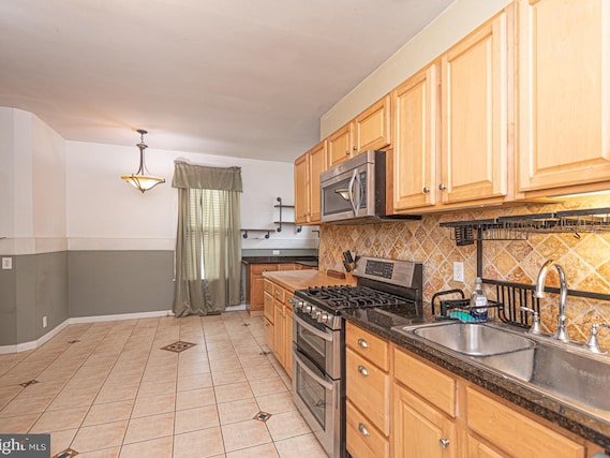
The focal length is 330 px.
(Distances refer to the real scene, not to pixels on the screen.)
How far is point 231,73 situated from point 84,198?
3428 millimetres

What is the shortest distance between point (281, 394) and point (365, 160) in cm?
196

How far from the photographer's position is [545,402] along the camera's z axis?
2.69 ft

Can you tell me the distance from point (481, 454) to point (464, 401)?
0.48 ft

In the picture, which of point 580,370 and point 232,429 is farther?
point 232,429

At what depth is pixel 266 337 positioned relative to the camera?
3565mm

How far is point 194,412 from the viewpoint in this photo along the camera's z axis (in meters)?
2.45

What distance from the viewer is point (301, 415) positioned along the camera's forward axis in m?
2.36

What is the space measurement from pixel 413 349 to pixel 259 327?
3567mm

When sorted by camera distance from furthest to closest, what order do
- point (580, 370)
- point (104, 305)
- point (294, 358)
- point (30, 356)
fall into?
1. point (104, 305)
2. point (30, 356)
3. point (294, 358)
4. point (580, 370)

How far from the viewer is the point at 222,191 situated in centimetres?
542

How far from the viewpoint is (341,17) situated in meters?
2.04

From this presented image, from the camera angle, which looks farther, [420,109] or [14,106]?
[14,106]

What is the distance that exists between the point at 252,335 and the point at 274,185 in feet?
8.99

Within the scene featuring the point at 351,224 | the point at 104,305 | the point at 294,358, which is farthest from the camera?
the point at 104,305

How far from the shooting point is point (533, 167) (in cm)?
112

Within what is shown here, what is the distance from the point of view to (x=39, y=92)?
3.25 metres

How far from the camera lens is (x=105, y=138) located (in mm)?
4727

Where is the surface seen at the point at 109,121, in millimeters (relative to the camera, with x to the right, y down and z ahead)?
(-2274, -1254, 3988)

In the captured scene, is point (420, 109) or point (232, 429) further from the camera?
point (232, 429)

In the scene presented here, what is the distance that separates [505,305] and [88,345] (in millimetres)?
4279

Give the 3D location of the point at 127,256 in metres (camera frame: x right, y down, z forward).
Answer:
(-2.65, 0.42, 5.09)

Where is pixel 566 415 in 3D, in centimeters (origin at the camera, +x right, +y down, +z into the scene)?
(63, 45, 77)
